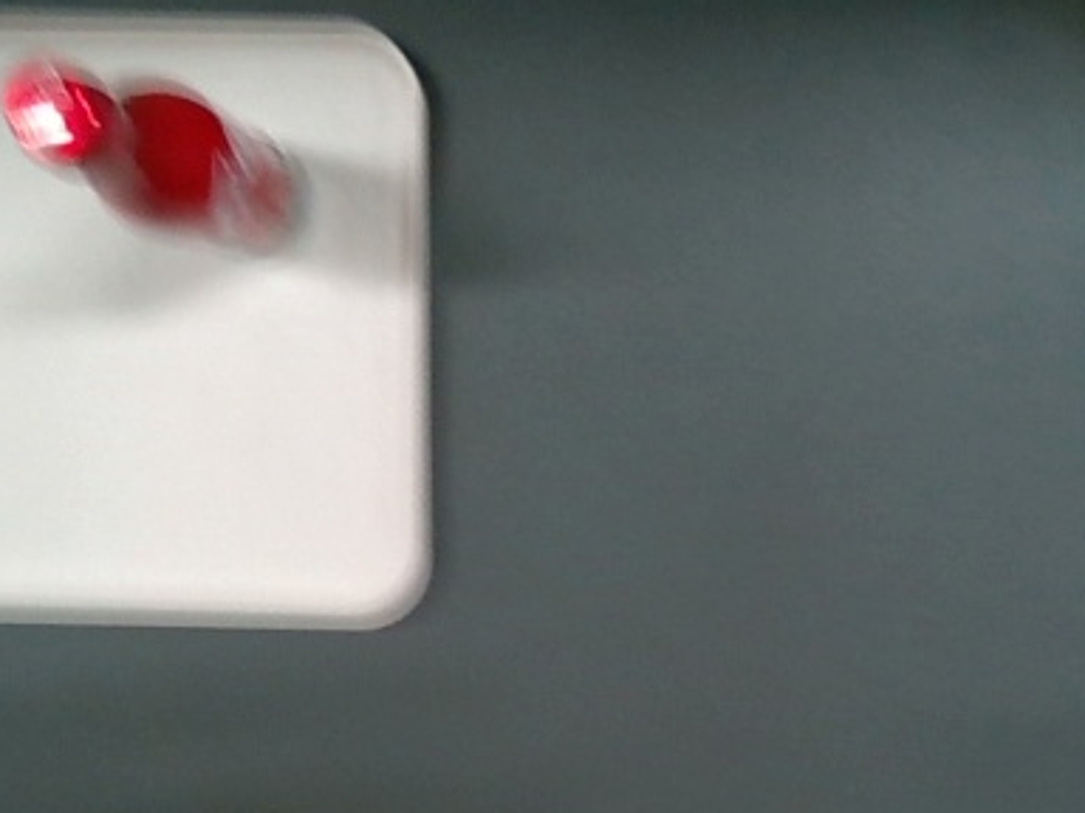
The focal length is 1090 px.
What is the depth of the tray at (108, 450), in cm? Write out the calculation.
True span: about 27.8 cm
Edges: (49, 623), (61, 14)
Span in the image = sqrt((61 - 49)^2 + (623 - 14)^2) = 609 px
Depth = focal length * true span / span in the image = 1090 * 27.8 / 609 = 49.8 cm
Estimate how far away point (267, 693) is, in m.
0.523
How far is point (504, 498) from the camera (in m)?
0.511
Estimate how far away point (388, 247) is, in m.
0.495
